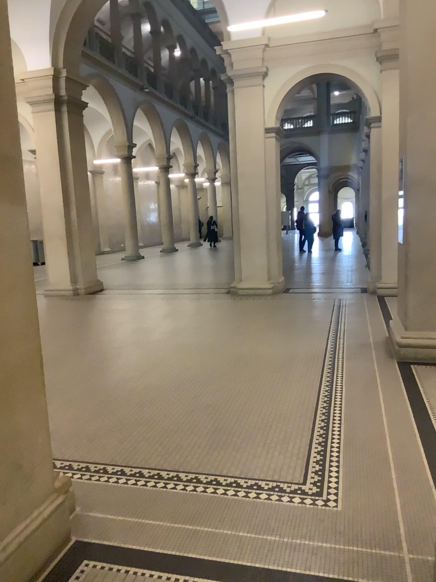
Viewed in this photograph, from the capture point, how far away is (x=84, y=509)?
2619 millimetres

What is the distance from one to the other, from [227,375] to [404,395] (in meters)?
1.62

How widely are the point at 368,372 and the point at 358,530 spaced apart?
2320 mm

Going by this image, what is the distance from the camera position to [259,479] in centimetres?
285

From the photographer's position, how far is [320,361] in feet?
16.2

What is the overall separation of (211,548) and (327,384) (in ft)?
7.54

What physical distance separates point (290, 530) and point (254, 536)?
19 cm

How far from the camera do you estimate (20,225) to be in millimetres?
2104

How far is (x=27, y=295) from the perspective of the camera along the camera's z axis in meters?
2.11

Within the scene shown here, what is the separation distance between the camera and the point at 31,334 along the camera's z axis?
6.95ft

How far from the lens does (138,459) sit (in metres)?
3.17

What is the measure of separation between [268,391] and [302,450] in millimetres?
1079

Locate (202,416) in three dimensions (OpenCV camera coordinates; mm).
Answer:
(-118, 1035, 3793)

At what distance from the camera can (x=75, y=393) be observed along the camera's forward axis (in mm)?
4371

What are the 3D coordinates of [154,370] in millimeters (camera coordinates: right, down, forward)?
(-636, 872, 4887)

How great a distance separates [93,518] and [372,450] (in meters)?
1.76

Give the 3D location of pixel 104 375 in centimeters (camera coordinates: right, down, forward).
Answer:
(-113, 90, 481)

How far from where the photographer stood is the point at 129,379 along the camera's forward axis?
15.3 ft

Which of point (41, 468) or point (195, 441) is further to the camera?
point (195, 441)
